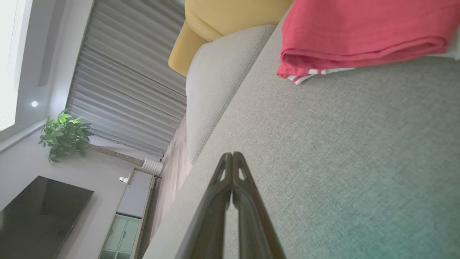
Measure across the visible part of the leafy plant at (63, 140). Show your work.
Actual size ≈ 70.1 cm
Opposite edges: (55, 162), (72, 119)
Size in pixels = √((72 − 55)² + (162 − 119)²) = 46 px
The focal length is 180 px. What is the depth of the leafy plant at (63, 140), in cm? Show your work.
Distance from the camera = focal length × actual size ÷ size in pixels = 180 × 70.1 ÷ 46 = 274.3 cm
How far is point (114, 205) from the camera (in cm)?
253.3
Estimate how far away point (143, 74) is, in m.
3.146
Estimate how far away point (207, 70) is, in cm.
85.4
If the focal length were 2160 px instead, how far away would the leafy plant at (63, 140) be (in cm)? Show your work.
Distance from the camera = focal length × actual size ÷ size in pixels = 2160 × 70.1 ÷ 46 = 3291.7 cm
